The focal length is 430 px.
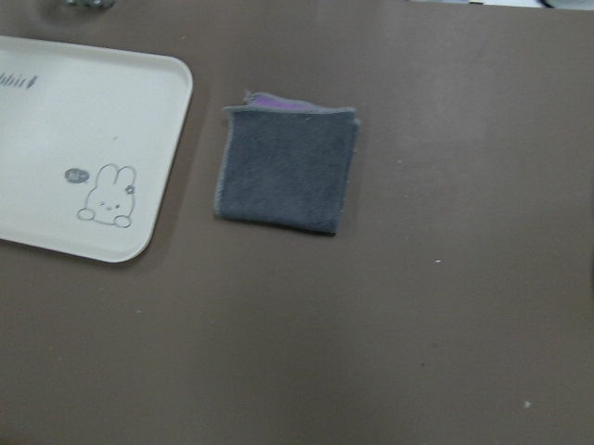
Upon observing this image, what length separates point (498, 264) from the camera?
0.38 meters

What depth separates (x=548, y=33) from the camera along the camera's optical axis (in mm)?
424

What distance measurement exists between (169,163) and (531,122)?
356 mm

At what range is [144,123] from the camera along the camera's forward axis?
1.491 ft

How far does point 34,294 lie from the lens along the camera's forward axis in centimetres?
43.2

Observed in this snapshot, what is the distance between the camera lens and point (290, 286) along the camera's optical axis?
0.40 m

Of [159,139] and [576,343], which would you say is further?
[159,139]

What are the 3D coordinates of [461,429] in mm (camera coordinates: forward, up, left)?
(360, -175, -137)

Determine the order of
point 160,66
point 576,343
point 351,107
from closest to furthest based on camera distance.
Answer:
1. point 576,343
2. point 351,107
3. point 160,66

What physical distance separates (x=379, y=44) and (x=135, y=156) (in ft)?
0.91

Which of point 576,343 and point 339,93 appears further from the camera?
point 339,93

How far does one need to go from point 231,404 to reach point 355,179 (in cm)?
23.8

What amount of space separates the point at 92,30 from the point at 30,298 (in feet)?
1.00

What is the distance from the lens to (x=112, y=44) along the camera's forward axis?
1.589 ft

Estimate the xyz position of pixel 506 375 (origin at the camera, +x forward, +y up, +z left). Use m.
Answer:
(0.364, -0.132, -0.177)

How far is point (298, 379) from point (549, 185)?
0.29 metres

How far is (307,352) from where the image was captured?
38.8 cm

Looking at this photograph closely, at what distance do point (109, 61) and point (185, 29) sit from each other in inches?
3.58

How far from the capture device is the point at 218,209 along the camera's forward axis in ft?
1.36

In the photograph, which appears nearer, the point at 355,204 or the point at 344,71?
the point at 355,204

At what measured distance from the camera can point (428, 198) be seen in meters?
0.40

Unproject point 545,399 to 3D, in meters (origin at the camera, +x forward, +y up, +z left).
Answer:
(0.357, -0.149, -0.206)

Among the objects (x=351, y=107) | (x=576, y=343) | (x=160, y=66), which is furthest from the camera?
(x=160, y=66)
